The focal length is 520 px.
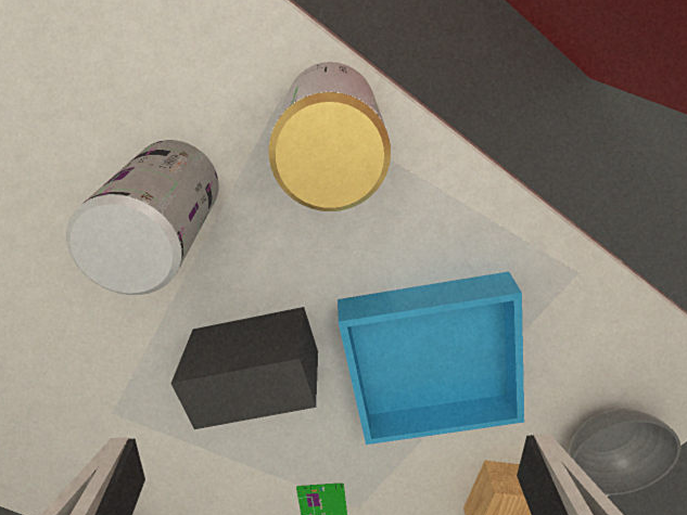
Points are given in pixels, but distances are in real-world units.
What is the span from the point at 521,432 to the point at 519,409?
3.15 inches

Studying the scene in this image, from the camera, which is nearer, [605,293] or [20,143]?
[20,143]

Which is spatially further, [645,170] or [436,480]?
[645,170]

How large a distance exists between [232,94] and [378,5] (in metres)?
0.824

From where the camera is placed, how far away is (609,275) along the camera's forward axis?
0.456m

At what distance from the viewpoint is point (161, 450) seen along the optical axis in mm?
548

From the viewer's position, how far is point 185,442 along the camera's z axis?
0.543 meters

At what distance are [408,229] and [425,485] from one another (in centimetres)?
32.1

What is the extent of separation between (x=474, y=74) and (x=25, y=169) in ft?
3.213

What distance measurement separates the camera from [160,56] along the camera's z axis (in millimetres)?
364

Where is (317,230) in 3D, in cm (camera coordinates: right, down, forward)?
(-2.2, -2.3, 42.9)

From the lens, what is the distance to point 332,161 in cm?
27.6

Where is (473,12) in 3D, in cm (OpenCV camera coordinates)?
(27.4, -51.7, 108.6)

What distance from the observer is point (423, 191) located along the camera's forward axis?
0.415 m

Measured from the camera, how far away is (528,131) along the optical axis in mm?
1208

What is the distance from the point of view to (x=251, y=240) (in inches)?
17.02

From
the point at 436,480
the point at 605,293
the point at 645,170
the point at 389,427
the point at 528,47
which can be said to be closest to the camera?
the point at 605,293
